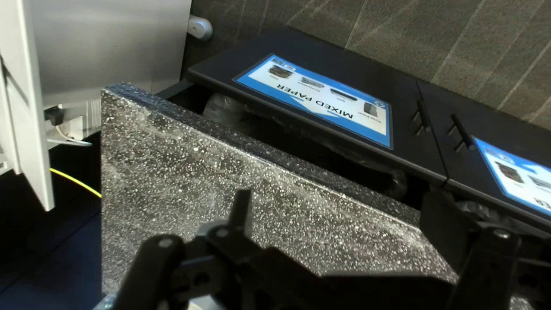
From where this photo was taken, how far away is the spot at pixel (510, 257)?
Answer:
9.3 cm
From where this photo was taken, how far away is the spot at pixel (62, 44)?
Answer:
69.2 cm
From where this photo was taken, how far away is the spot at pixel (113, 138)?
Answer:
40.3 cm
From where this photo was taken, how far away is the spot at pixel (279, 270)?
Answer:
8.8 cm
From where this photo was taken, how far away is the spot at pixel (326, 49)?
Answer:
92.3 cm
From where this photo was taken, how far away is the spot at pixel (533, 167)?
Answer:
65.8 cm
